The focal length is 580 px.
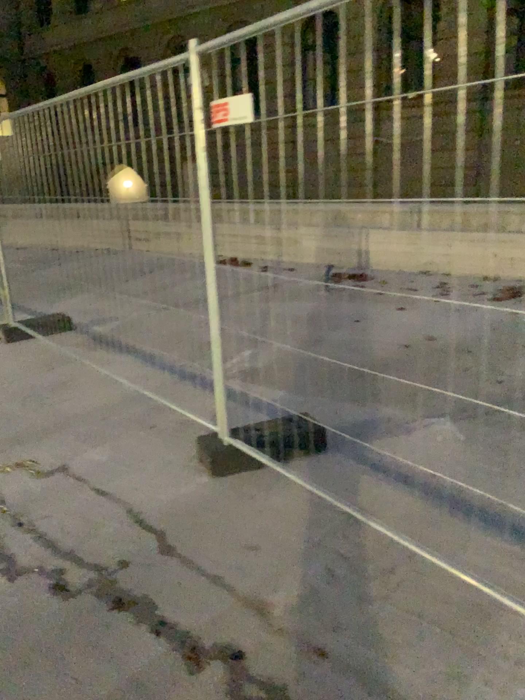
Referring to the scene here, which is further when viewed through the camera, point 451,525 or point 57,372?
point 57,372

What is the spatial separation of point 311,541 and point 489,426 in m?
1.44

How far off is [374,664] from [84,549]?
4.07 feet

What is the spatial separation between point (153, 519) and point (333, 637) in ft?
3.32

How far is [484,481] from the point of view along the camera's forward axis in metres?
2.69

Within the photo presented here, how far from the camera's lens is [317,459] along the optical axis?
254cm

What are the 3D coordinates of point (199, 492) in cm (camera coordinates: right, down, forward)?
(-30, 72, 276)

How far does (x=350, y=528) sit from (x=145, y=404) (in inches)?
72.2

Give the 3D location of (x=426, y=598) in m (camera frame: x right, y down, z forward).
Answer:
(0.57, 0.88, 1.98)

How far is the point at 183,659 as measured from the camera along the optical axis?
179cm

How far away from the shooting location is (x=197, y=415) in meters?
3.54

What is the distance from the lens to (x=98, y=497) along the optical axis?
2.74m

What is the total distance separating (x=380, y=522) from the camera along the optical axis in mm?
2398

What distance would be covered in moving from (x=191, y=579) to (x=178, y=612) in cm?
17

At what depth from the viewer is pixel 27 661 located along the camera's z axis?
72.0 inches

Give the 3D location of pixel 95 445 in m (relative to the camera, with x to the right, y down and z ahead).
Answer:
(-0.95, 0.59, 3.28)

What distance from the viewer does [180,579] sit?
216 centimetres

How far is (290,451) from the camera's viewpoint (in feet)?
8.76

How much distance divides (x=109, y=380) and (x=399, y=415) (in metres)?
2.13
